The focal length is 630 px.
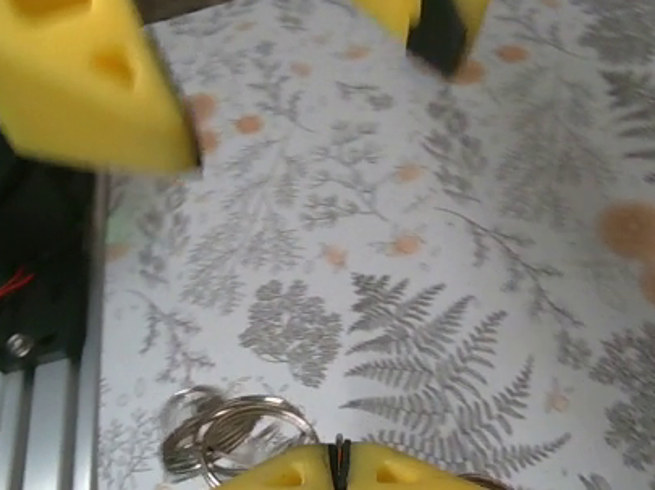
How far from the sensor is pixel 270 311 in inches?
14.70

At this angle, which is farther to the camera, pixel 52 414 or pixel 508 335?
pixel 52 414

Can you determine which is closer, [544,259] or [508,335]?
[508,335]

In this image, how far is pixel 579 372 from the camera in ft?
1.03

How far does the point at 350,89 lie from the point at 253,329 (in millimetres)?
208

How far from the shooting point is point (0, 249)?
0.39m

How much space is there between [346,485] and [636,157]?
1.224 ft

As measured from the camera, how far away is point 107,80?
86mm

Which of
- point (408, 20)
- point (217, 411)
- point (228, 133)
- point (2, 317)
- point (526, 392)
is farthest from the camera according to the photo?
point (228, 133)

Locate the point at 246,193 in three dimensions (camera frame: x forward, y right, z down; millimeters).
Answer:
(435, -56, -36)

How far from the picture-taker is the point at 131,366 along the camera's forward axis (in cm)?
37.0

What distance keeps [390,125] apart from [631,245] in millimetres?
179

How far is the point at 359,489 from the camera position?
0.08 metres

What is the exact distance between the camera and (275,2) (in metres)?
0.57

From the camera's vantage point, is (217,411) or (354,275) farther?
(354,275)

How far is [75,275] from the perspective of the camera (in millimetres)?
410

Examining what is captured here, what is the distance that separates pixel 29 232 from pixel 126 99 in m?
0.34

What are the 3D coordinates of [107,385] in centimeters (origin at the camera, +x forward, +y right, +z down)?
(36.6, -12.7, 8.1)

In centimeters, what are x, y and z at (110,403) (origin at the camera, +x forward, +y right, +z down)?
(35.8, -12.3, 9.0)

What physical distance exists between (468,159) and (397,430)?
187mm

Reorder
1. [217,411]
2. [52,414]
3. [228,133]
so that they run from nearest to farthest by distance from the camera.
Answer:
[217,411], [52,414], [228,133]

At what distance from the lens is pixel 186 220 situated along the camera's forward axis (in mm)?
430

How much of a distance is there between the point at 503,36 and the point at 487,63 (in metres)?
0.03
